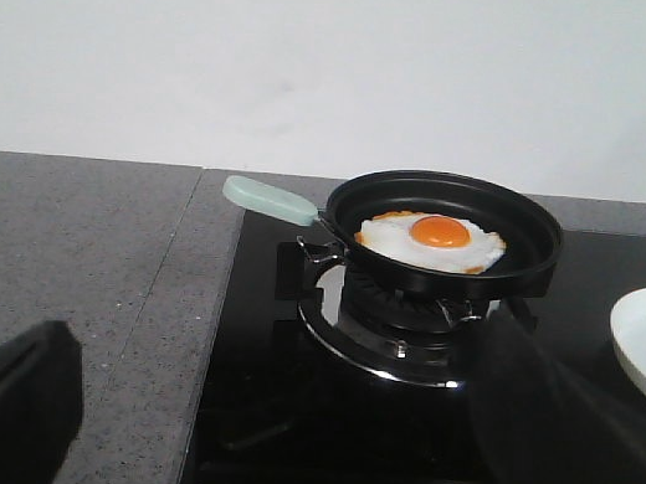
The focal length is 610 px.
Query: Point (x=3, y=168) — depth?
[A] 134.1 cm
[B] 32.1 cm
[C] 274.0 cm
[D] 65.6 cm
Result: [D] 65.6 cm
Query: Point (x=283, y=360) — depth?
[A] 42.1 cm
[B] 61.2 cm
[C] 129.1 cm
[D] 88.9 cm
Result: [A] 42.1 cm
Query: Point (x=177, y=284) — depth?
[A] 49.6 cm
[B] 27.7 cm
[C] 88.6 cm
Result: [A] 49.6 cm
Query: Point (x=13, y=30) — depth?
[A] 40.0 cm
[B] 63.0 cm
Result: [B] 63.0 cm
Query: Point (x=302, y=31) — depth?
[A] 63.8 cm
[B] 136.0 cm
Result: [A] 63.8 cm
